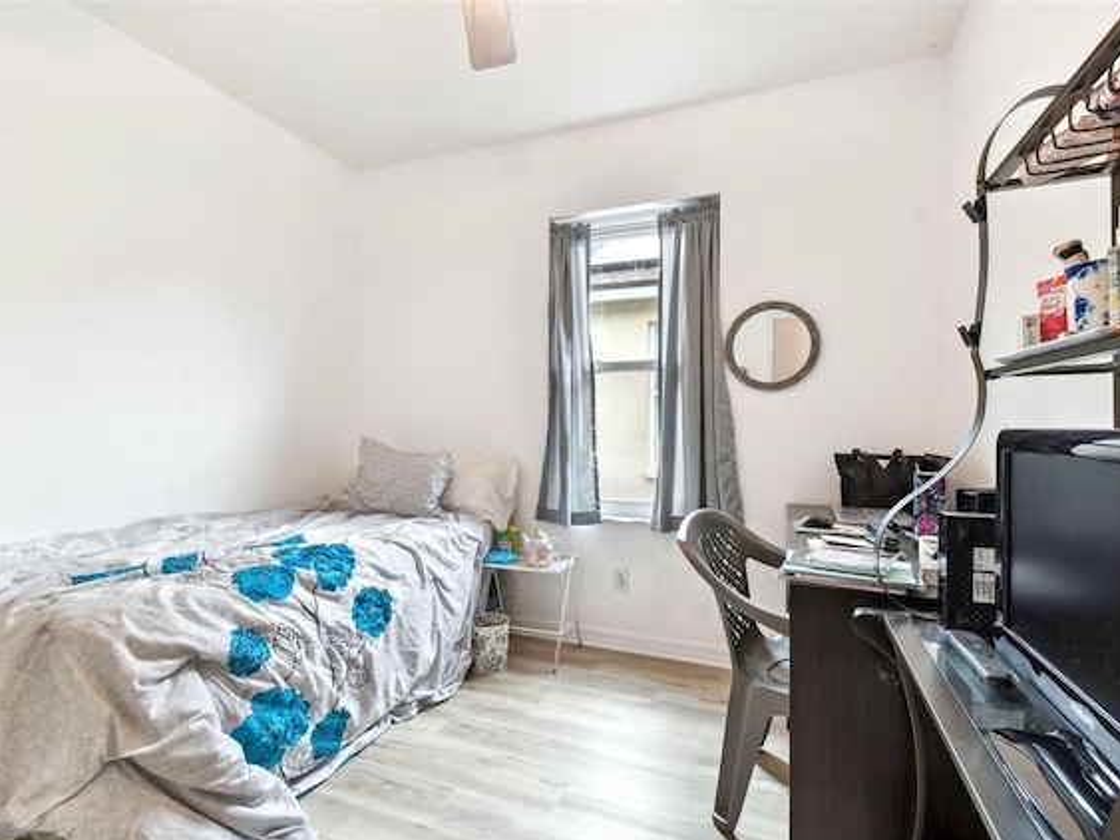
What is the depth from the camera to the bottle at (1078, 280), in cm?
82.5
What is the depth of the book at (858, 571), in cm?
127.9
